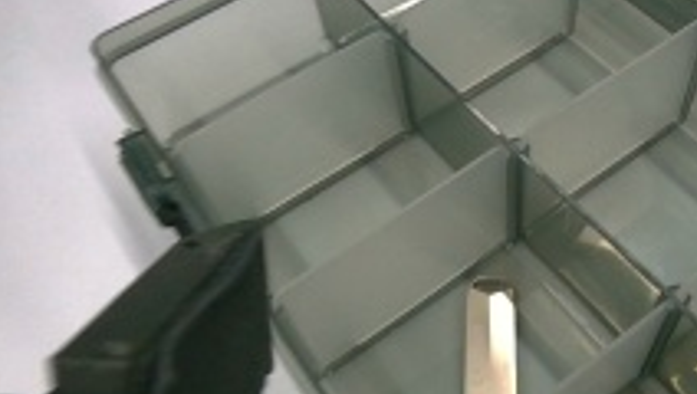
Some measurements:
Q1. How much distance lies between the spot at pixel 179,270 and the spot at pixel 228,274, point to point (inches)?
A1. 0.2 in

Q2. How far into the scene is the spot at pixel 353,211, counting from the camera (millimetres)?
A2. 204 mm

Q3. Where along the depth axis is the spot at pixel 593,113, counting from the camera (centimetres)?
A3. 16.7 cm

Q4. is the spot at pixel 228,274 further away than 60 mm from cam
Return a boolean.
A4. True

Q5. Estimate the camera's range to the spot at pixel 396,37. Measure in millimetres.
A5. 182 mm

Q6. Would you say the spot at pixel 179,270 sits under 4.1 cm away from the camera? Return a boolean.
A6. False

